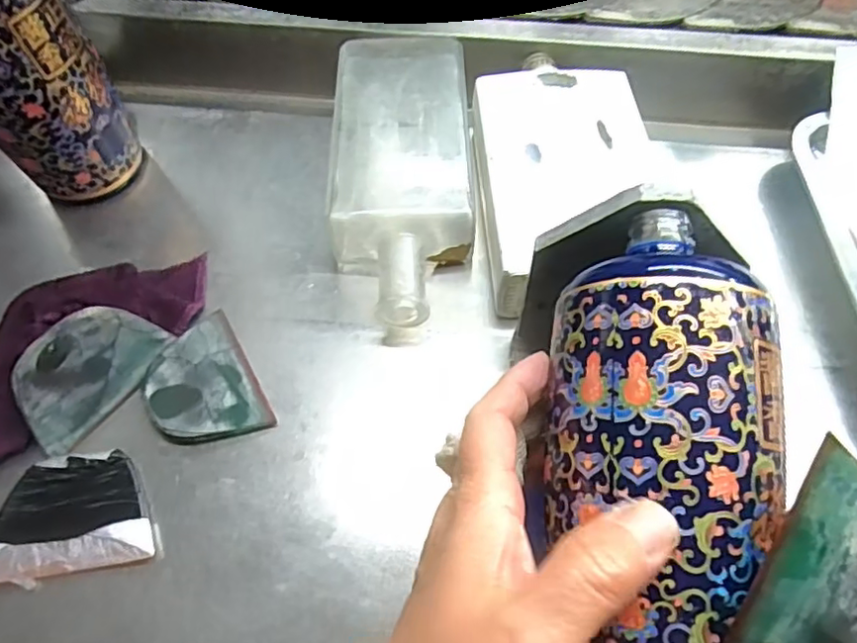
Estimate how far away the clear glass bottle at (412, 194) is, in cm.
40.7
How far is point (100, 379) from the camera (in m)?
0.34
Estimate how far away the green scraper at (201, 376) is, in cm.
34.8
